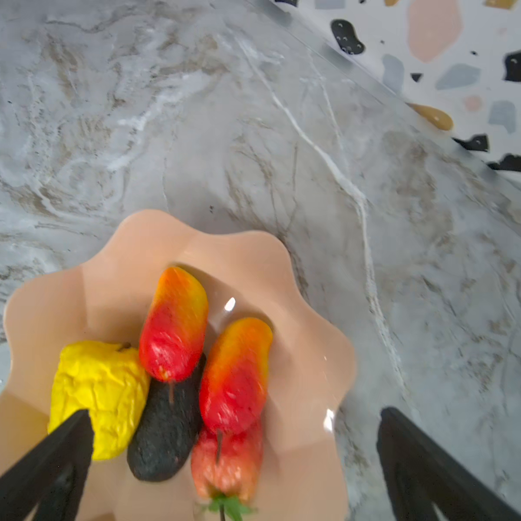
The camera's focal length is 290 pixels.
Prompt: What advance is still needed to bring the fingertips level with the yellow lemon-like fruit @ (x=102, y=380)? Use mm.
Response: 68mm.

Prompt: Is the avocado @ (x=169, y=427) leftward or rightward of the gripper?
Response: Left.

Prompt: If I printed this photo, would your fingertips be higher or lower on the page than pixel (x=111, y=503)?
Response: Higher.

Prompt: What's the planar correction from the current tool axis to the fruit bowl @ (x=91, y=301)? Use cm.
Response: Left 10.9cm / down 4.1cm.

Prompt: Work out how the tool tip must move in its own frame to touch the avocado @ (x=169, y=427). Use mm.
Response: Left 44mm / down 100mm / forward 68mm.

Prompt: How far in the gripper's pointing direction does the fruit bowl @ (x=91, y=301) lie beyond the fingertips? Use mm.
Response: 125mm.

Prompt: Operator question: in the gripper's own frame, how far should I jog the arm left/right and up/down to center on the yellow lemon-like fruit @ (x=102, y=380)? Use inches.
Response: Left 3.2in / down 2.2in.

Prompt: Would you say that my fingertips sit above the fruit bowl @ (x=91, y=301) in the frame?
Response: No.

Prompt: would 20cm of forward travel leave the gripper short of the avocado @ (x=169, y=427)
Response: No.

